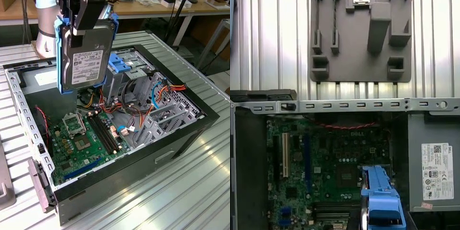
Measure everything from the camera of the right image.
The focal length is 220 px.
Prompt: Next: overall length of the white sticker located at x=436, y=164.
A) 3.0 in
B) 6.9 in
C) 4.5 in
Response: A

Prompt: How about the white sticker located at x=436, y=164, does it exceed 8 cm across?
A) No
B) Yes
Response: A

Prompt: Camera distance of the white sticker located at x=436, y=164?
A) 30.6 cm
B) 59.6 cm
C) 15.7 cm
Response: A

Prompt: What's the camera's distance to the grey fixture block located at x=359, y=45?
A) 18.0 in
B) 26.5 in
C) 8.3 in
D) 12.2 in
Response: A

